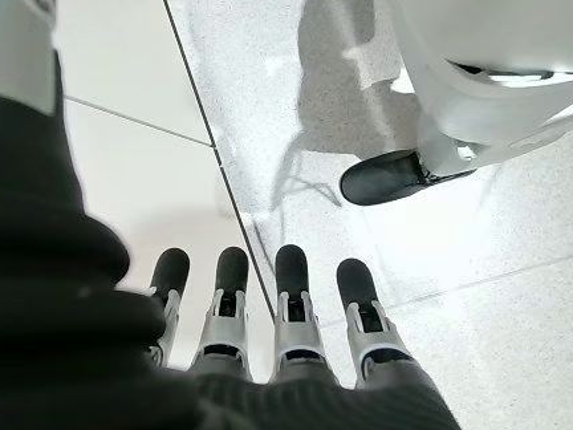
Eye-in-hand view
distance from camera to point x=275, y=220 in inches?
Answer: 24.0 inches
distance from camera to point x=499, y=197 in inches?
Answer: 23.4 inches
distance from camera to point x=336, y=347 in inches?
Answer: 23.9 inches
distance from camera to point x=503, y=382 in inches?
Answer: 23.2 inches
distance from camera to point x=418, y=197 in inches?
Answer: 23.6 inches
